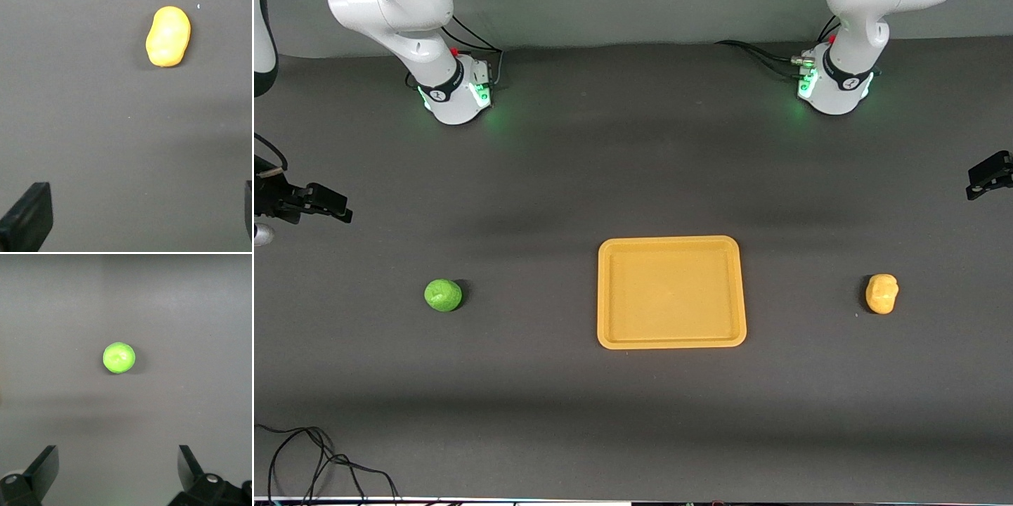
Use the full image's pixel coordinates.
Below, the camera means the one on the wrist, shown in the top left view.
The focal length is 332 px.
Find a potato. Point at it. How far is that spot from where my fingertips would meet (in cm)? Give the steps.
Where the fingertips would meet: pixel (149, 203), depth ~ 16.4 cm
Potato: pixel (167, 37), depth ~ 49.3 cm
Ahead = object depth - fingertip depth = 49.3 - 16.4 = 32.9 cm
Right of the fingertips ~ 0.7 cm
Down from the fingertips ~ -12.3 cm
Distance = sqrt(ahead**2 + right**2 + down**2) = sqrt(32.9**2 + 0.7**2 + (-12.3)**2) = 35.1 cm
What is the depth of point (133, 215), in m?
0.600
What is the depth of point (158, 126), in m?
0.570
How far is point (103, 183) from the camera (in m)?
0.590
